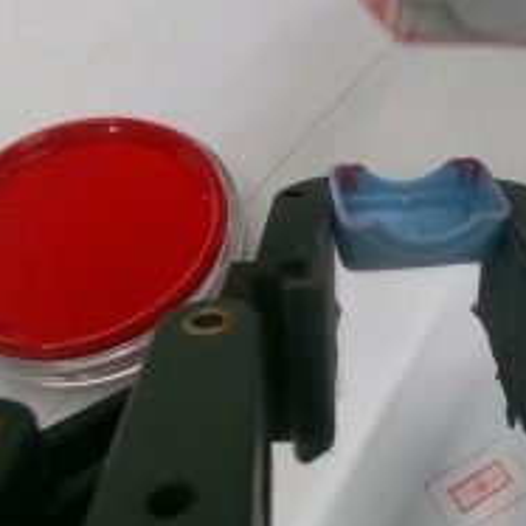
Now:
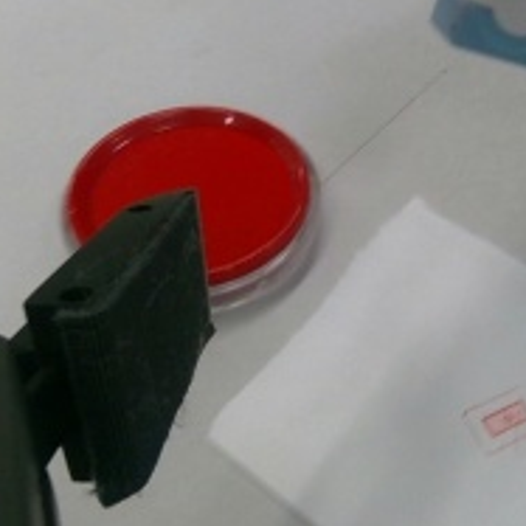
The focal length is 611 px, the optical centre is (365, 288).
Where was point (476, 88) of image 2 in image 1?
[434, 58]
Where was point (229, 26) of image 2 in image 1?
[140, 12]
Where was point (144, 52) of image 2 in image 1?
[41, 53]
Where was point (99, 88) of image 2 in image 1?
out of view
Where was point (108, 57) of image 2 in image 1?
out of view
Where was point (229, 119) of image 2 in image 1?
[128, 131]
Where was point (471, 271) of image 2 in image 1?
[431, 293]
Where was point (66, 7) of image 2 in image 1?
out of view
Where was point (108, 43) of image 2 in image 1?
out of view
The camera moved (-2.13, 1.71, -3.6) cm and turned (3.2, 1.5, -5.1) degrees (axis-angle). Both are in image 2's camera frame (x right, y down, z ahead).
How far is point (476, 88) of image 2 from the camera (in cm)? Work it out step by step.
Match in image 1: (434, 58)
Lens distortion: small
Corrected for the turn = (434, 58) rotated by (-3.2, -1.5, 5.1) degrees = (435, 103)
Parallax in x = 435 − 476 = -41 px
Pixels from centre = 435 − 365 = 70 px
Depth = (focal length × move right − pixels from centre × move ahead) / parallax = (611 × (-2.13) − 70 × (-3.6)) / (-41) = (-1301.43 − (-252)) / (-41) = -1049.43 / (-41) = 25.6 cm
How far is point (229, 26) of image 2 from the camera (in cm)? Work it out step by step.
Match in image 1: (140, 12)
Lens distortion: small
Corrected for the turn = (140, 12) rotated by (-3.2, -1.5, 5.1) degrees = (151, 31)
Parallax in x = 151 − 229 = -78 px
Pixels from centre = 151 − 365 = -214 px
Depth = (focal length × move right − pixels from centre × move ahead) / parallax = (611 × (-2.13) − (-214) × (-3.6)) / (-78) = (-1301.43 − 770.4) / (-78) = -2071.83 / (-78) = 26.6 cm
